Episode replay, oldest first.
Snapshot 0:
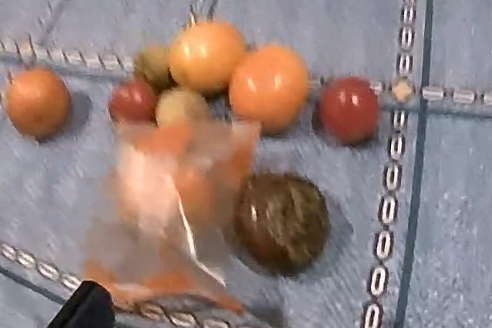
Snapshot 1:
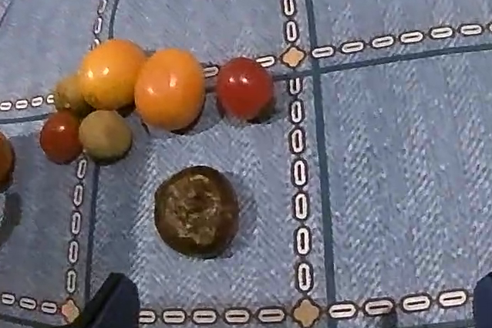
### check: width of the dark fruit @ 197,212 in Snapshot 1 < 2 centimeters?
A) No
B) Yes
A) No

